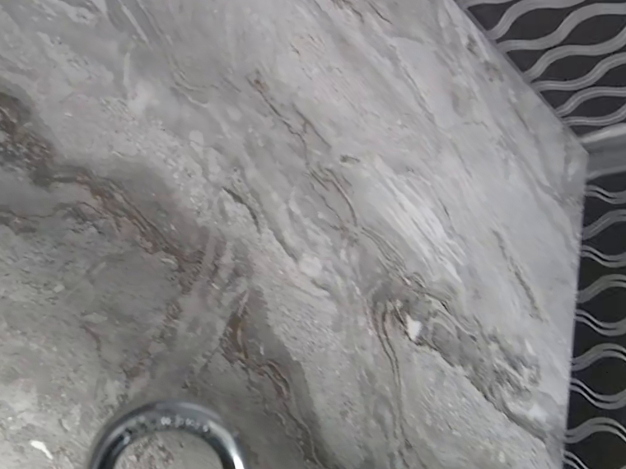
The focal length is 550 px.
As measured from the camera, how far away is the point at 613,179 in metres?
0.833

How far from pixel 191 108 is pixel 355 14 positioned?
197 millimetres

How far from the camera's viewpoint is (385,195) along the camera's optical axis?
1.617 feet

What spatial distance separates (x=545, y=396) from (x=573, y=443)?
0.106 metres

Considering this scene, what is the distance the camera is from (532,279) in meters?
0.666

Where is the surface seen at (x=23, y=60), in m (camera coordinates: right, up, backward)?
(-0.152, 0.087, -0.270)

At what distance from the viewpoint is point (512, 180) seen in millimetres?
659

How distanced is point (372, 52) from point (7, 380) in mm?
383

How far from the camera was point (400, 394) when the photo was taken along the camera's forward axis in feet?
1.569

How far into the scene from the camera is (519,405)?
2.030 feet

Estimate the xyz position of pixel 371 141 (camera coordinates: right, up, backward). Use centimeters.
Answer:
(4.1, 7.0, -48.7)

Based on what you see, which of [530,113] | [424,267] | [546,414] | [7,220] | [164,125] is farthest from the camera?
[530,113]

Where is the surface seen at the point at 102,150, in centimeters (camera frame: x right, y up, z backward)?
(-12.0, 4.5, -30.0)

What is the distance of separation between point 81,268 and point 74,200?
0.035 metres

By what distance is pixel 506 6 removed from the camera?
0.665 meters

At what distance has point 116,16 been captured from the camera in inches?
12.49

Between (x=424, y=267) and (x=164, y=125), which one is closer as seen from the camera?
(x=164, y=125)

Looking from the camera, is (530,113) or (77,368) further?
(530,113)

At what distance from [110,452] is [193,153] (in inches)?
11.16

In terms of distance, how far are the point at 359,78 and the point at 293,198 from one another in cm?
12.8

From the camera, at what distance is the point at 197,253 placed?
0.342 meters

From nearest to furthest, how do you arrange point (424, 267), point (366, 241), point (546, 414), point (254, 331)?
point (254, 331)
point (366, 241)
point (424, 267)
point (546, 414)

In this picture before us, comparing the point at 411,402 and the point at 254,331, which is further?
the point at 411,402
